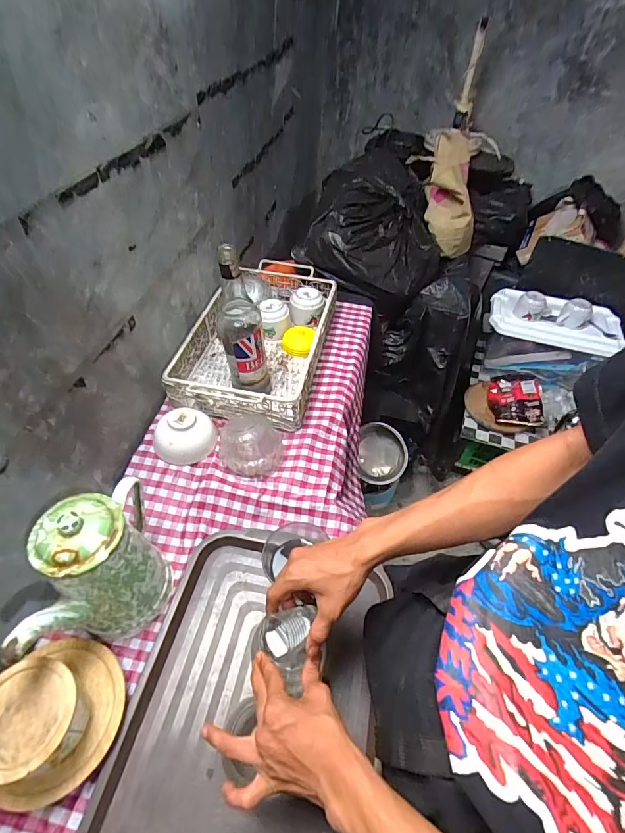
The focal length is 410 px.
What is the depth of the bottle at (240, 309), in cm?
69.2
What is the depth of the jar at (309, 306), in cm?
92.4
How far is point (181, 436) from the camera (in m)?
0.666
